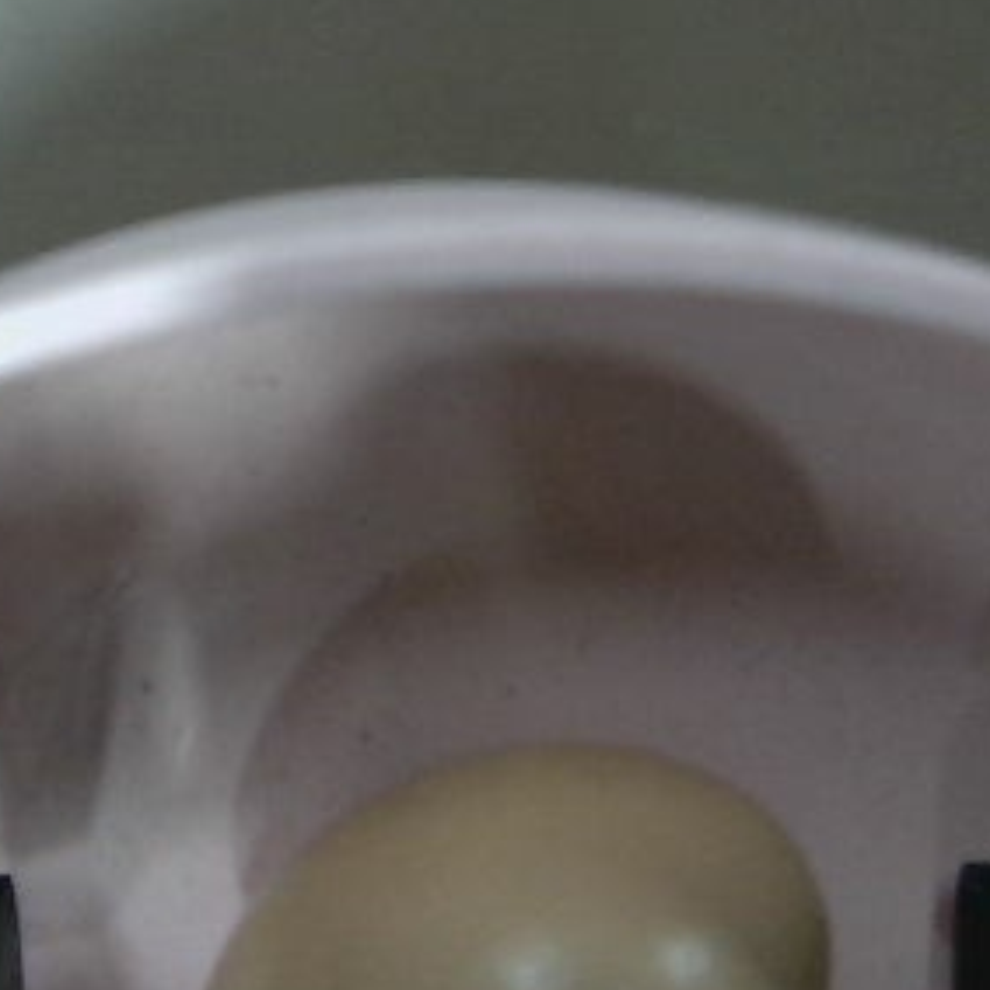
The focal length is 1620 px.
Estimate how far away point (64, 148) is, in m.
0.143
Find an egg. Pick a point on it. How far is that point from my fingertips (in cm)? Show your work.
Where the fingertips would meet: pixel (474, 924), depth ≈ 16.0 cm
Egg: pixel (543, 963), depth ≈ 13.0 cm
Forward = object depth − fingertip depth = 13.0 − 16.0 = -3.0 cm
Right of the fingertips ≈ 0.3 cm
Down from the fingertips ≈ -0.8 cm
Distance = √(forward² + right² + down²) = √((-3.0)² + 0.3² + (-0.8)²) = 3.1 cm
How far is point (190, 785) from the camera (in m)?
0.158
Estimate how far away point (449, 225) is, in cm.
14.1
